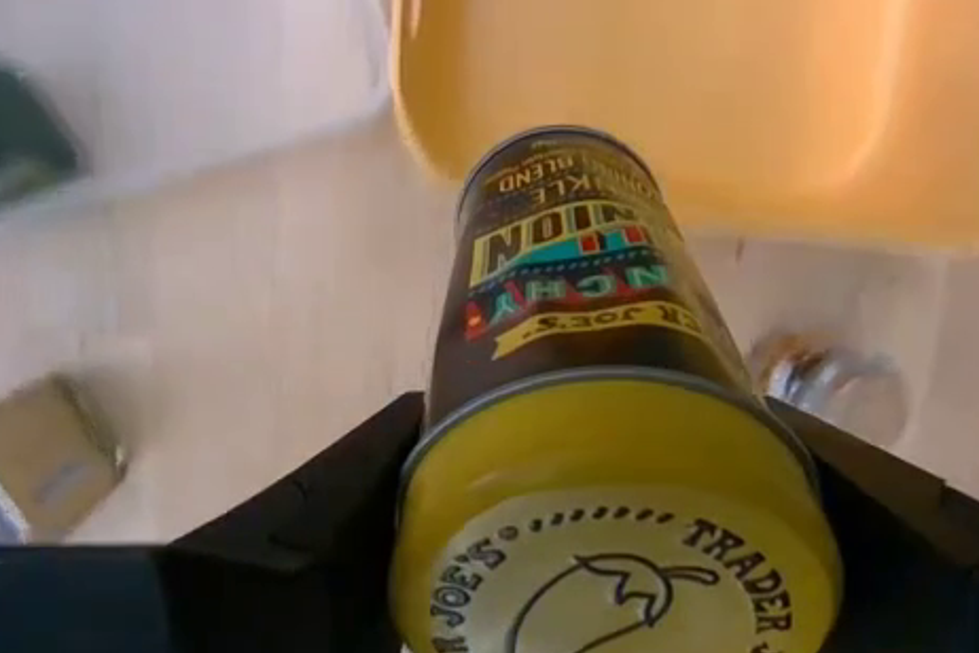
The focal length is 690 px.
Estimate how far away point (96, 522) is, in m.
0.28
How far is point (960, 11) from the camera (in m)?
0.25
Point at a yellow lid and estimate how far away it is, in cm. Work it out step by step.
Pixel: (617, 552)
Edges: (401, 531), (829, 531)
Span in the image = 829 - 401 = 428 px
Real span ≈ 4.3 cm
Depth = focal length * real span / span in the image = 690 * 4.3 / 428 = 6.9 cm
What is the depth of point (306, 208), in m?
0.27
